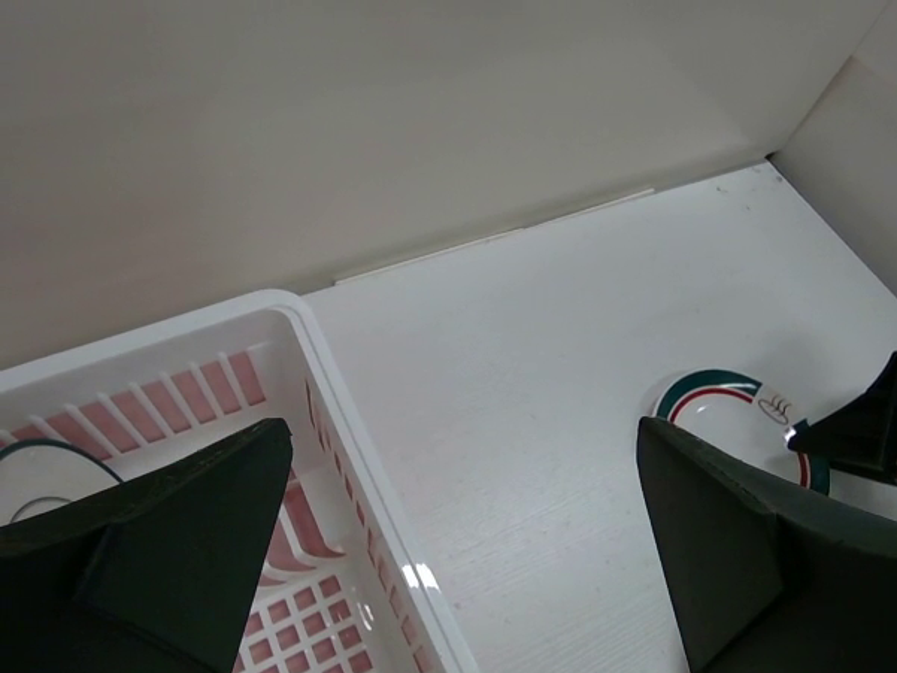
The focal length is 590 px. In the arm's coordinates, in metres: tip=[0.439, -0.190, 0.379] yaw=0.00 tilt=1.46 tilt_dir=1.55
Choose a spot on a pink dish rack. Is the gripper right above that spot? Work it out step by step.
Pink dish rack: pixel (352, 633)
Where the gripper would land: (417, 597)
Gap right in the picture: about -0.041 m
Gap up in the picture: about -0.001 m
Picture right, in the arm's axes = (cos(yaw), sin(yaw)) = (cos(0.00), sin(0.00)) = (1.000, 0.000)
Picture up, in the arm's axes = (-sin(yaw), cos(yaw)) = (0.000, 1.000)
Move = gap right * picture right + gap up * picture up = -0.041 * (1.000, 0.000) + (-0.001) * (0.000, 1.000) = (-0.041, -0.001) m
Target = tip + move = (0.439, -0.190) + (-0.041, -0.001) = (0.398, -0.191) m
Distance to move = sqrt((-0.041)^2 + (-0.001)^2) = 0.041 m
Lined up (within 0.02 m)? 0.041 >= 0.02, so no
